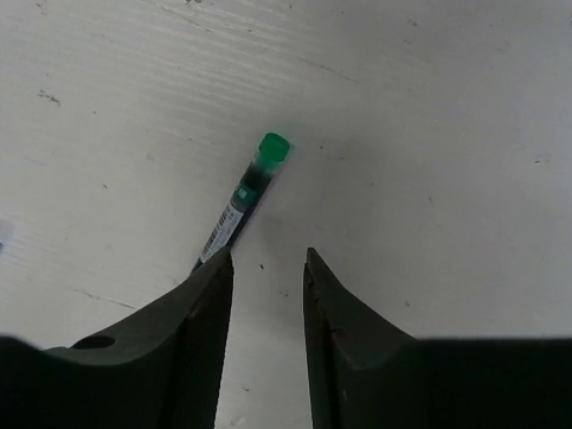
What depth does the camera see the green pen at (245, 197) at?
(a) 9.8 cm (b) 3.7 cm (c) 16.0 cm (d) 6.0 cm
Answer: c
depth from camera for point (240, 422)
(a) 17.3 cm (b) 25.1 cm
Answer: b
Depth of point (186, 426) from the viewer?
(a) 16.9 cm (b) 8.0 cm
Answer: b
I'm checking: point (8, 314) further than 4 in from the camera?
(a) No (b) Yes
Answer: b
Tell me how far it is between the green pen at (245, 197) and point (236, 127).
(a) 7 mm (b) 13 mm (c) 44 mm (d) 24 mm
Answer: d
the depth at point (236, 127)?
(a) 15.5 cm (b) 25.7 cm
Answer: a
